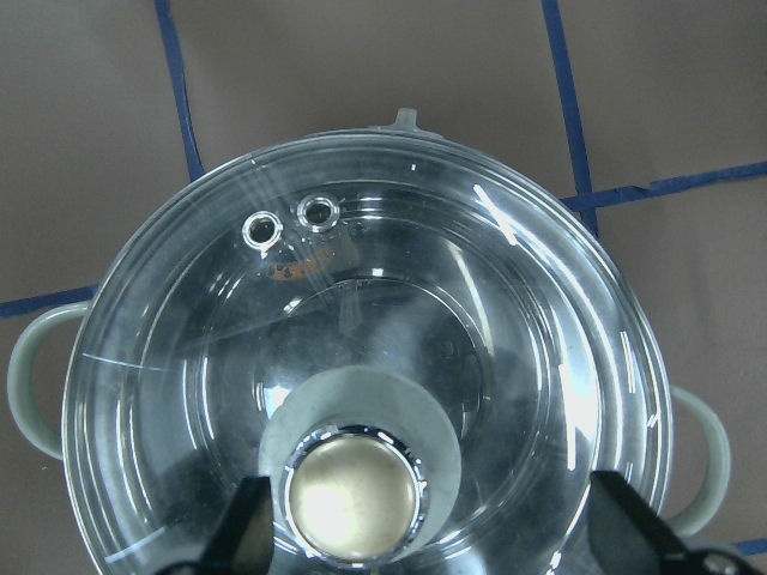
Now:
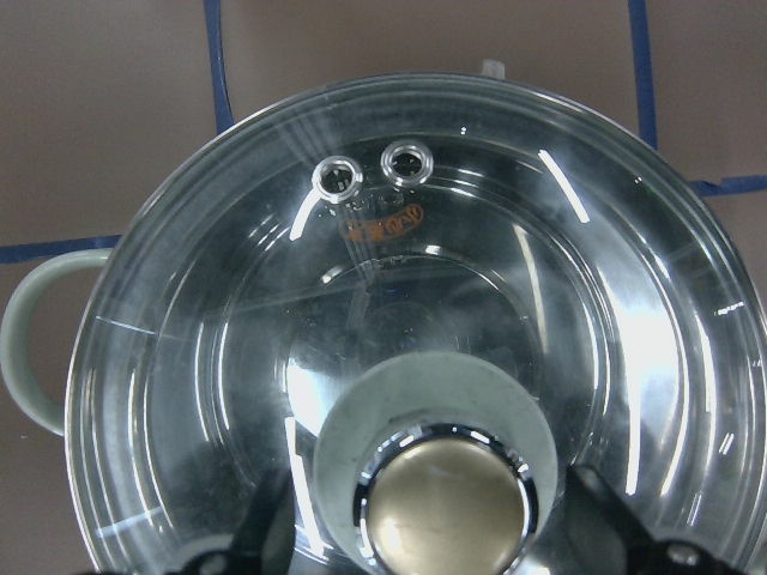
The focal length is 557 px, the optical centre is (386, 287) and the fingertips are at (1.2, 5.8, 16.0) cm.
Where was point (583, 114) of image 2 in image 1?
[471, 156]
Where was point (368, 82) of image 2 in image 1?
[283, 147]
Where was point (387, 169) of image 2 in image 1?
[302, 219]
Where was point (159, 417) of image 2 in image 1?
[148, 436]
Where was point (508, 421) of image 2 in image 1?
[414, 418]
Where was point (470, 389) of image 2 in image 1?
[380, 395]
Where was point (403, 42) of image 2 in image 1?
[344, 90]
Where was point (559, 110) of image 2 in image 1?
[451, 154]
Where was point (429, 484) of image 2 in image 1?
[337, 474]
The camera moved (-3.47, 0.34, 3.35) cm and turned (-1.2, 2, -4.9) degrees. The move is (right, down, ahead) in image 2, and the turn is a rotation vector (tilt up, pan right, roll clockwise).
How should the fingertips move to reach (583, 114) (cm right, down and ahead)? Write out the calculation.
Match in image 1: (471, 156)
Lens distortion: small
With the camera's turn undone = (471, 156) rotated by (1.2, -2, 4.9) degrees = (463, 151)
Parallax in x = 463 - 583 = -120 px
Pixels from centre = 463 - 386 = 77 px
Depth = (focal length * move right - pixels from centre * move ahead) / parallax = (557 * (-3.47) - 77 * 3.35) / (-120) = (-1932.79 - 257.95) / (-120) = -2190.74 / (-120) = 18.3 cm
Right of the camera = (x - centre x) * depth / focal length = (583 - 386) * 18.3 / 557 = 6.5 cm
Down from the camera = (y - centre y) * depth / focal length = (114 - 287) * 18.3 / 557 = -5.7 cm
From the fingertips = (right, down, depth) - fingertips = (6.5, -5.7, 18.3) - (1.2, 5.8, 16.0) = (5.3, -11.5, 2.3) cm
Between the fingers? no
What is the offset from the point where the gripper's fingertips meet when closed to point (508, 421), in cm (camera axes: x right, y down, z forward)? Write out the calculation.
Match in image 1: (414, 418)
Lens distortion: small
With the camera's turn undone = (414, 418) rotated by (1.2, -2, 4.9) degrees = (384, 407)
Parallax in x = 384 - 508 = -124 px
Pixels from centre = 384 - 386 = -2 px
Depth = (focal length * move right - pixels from centre * move ahead) / parallax = (557 * (-3.47) - (-2) * 3.35) / (-124) = (-1932.79 - (-6.7)) / (-124) = -1926.09 / (-124) = 15.5 cm
Right of the camera = (x - centre x) * depth / focal length = (508 - 386) * 15.5 / 557 = 3.4 cm
Down from the camera = (y - centre y) * depth / focal length = (421 - 287) * 15.5 / 557 = 3.7 cm
From the fingertips = (right, down, depth) - fingertips = (3.4, 3.7, 15.5) - (1.2, 5.8, 16.0) = (2.2, -2.1, -0.5) cm
Between the fingers? no
